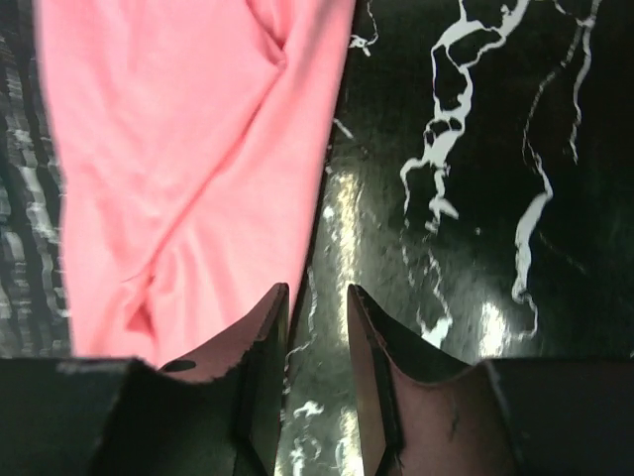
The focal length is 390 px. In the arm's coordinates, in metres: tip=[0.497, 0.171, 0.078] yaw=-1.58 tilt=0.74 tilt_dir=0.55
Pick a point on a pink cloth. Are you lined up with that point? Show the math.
Pink cloth: pixel (190, 108)
Where the gripper would land, going straight down: (367, 253)
Offset right in the image ≈ -0.101 m
Offset up in the image ≈ 0.075 m
Image right, in the arm's axes = (cos(yaw), sin(yaw)) = (cos(-1.58), sin(-1.58)) = (-0.009, -1.000)
Image up, in the arm's axes = (-sin(yaw), cos(yaw)) = (1.000, -0.009)
Move = offset right × image right + offset up × image up = -0.101 × (-0.009, -1.000) + 0.075 × (1.000, -0.009) = (0.076, 0.100) m
Target = tip + move = (0.497, 0.171) + (0.076, 0.100) = (0.573, 0.271) m
Distance to move = √(0.076² + 0.100²) = 0.126 m
Lined up (within 0.02 m)? 0.126 ≥ 0.02, so no
